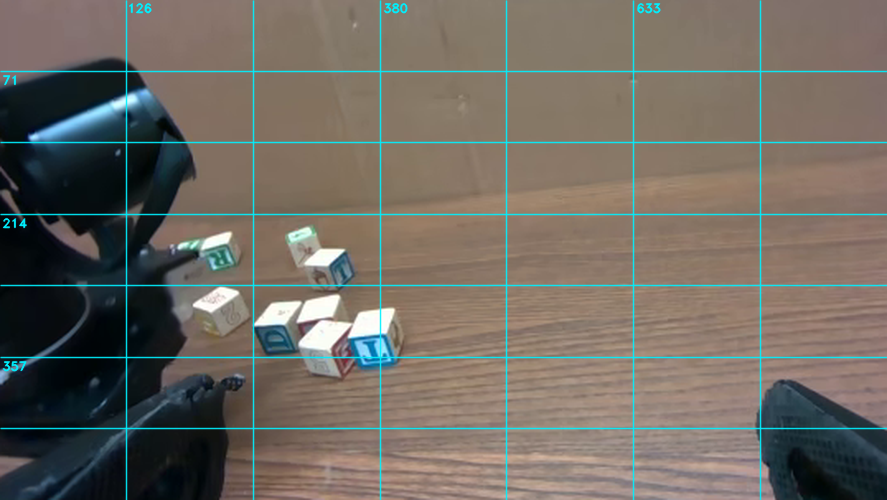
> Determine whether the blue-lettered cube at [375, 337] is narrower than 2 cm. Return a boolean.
False
